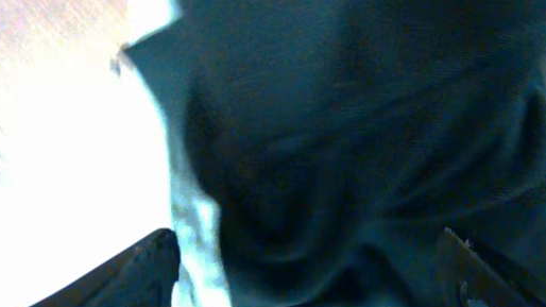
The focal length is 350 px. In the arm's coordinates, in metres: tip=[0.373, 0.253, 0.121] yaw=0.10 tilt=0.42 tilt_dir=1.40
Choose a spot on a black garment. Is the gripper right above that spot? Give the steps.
Black garment: pixel (341, 71)
Spot straight below the gripper: (288, 179)
Offset right in the image ≈ 0.026 m
Offset up in the image ≈ 0.056 m
Image right, in the arm's axes = (cos(yaw), sin(yaw)) = (cos(0.10), sin(0.10)) = (0.995, 0.100)
Image up, in the arm's axes = (-sin(yaw), cos(yaw)) = (-0.100, 0.995)
Move = offset right × image right + offset up × image up = 0.026 × (0.995, 0.100) + 0.056 × (-0.100, 0.995) = (0.020, 0.058) m
Target = tip + move = (0.373, 0.253) + (0.020, 0.058) = (0.393, 0.311) m
Length of the move = √(0.020² + 0.058²) = 0.061 m
Lined up (within 0.02 m)? 0.061 ≥ 0.02, so no
